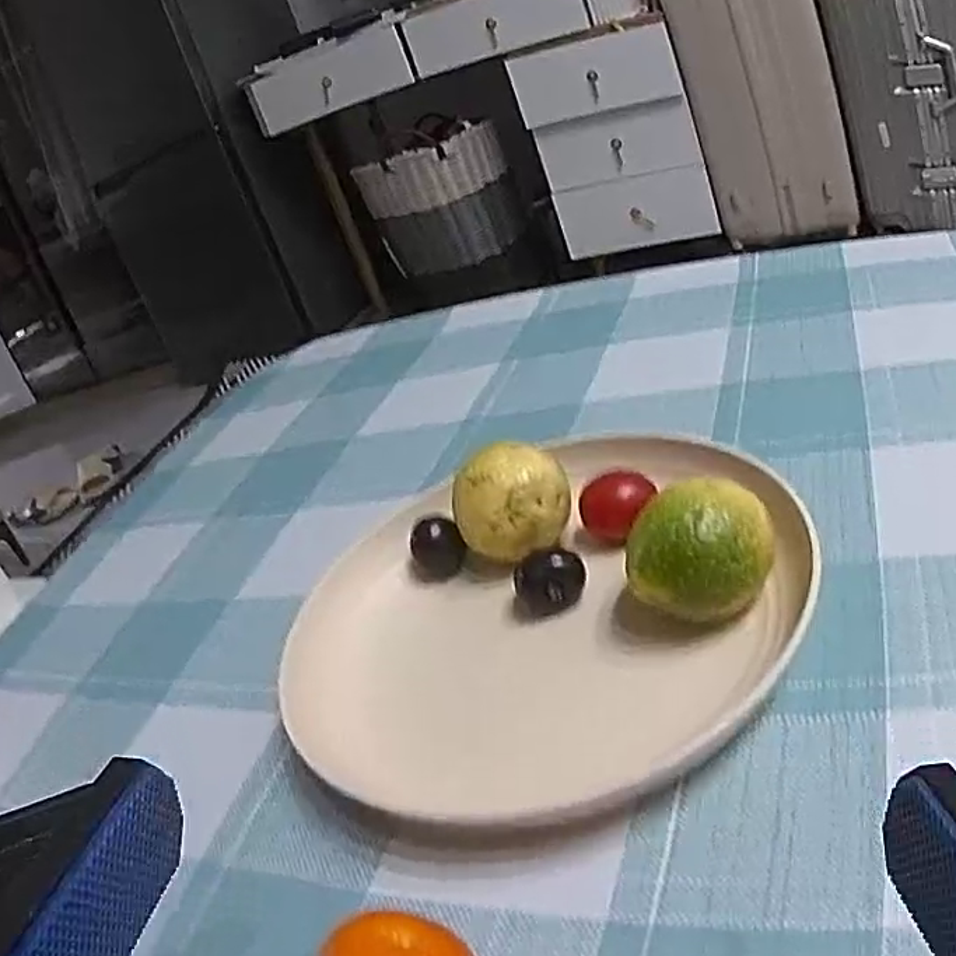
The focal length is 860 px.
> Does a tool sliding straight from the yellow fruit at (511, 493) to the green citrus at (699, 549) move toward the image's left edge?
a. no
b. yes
a
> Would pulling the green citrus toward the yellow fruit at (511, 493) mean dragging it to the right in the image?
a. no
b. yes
a
